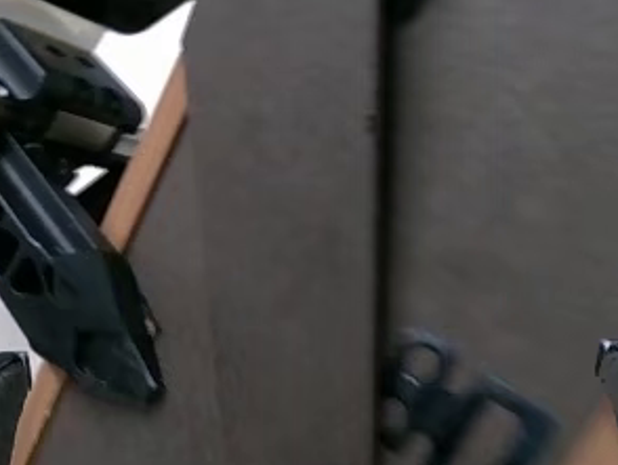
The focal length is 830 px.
- How long would a straight line from pixel (501, 190) to pixel (263, 5) be? (Unit: inches) Round it. Tell me briefly.
- About 2 inches, straight-line.
- Give the depth of the fold-out stand at (301, 211) relative to the camera. (Unit: inches) Round it. Tell me briefly.
- That's 5 inches.
- I need to know which is nearer the camera, pixel (427, 463) or pixel (263, 5). Tell me briefly.
- Pixel (427, 463) is closest.
- How much distance separates the camera from pixel (274, 81)? (Unit: inches) Round it. Tell me briefly.
- It's 6 inches away.
- Looking at this photo, what's the depth of pixel (501, 190)? (Unit: inches) Round it. Tell me briefly.
- Roughly 5 inches from the viewpoint.
- Not the pixel distance, the real one: how far is pixel (427, 463) from the fold-out stand at (301, 211)? (Unit: inches) Round it. Tell me briefly.
- 2 inches or so.
